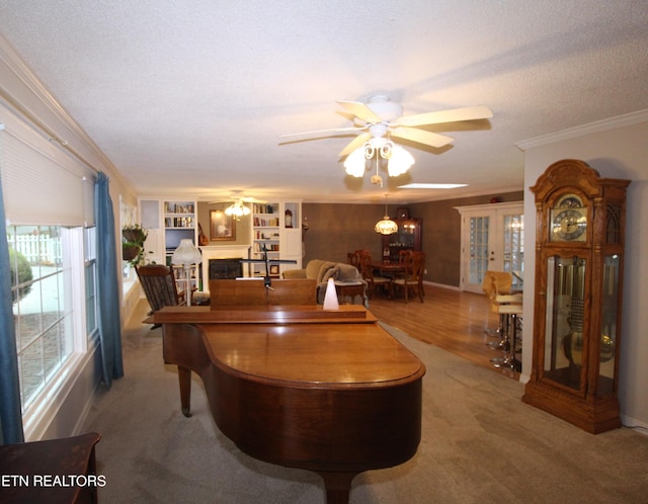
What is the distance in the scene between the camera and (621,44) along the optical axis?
1623 millimetres

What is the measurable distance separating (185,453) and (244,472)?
0.47 meters

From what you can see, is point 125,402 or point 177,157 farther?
point 177,157

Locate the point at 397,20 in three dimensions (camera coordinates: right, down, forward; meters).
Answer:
(0.27, -0.86, 1.40)

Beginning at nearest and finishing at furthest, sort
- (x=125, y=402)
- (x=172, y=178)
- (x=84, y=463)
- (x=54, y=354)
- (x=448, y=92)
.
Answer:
(x=84, y=463) → (x=448, y=92) → (x=54, y=354) → (x=125, y=402) → (x=172, y=178)

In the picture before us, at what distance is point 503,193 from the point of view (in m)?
7.77

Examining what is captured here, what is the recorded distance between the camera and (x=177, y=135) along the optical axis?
9.96 ft

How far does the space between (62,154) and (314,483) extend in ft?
8.53

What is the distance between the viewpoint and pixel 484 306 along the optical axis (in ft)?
23.4

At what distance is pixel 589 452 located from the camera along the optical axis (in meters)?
2.48

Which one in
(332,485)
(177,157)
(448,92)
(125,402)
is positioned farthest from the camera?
(177,157)

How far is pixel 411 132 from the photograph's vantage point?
6.57 ft

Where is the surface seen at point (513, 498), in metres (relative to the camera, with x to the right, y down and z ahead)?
(1.04, 1.35, 2.07)

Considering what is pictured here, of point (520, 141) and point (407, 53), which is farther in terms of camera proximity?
point (520, 141)

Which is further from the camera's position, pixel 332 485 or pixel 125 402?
pixel 125 402

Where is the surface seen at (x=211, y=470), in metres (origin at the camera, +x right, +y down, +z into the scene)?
(-0.70, 1.35, 2.35)

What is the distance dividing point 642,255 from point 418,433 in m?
2.29

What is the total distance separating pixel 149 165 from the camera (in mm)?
4391

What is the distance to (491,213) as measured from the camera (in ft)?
26.4

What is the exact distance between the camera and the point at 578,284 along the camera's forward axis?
9.44 feet

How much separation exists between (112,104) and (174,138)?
0.83 meters

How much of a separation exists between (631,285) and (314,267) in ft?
16.3

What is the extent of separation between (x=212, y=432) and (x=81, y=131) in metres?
2.45
